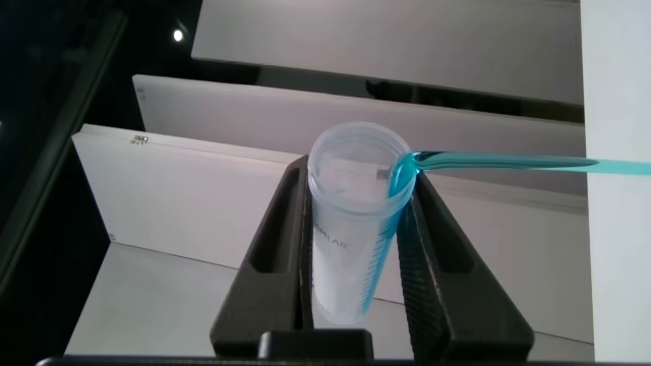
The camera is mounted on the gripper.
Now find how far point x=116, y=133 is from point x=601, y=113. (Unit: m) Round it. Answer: 1.06 metres
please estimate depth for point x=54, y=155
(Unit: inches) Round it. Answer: 81 inches
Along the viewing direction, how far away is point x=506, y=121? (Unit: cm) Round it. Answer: 92 centimetres
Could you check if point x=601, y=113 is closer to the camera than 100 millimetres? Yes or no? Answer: no
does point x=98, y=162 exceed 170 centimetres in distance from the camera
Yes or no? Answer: no
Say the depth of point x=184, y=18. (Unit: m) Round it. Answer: 2.06 metres
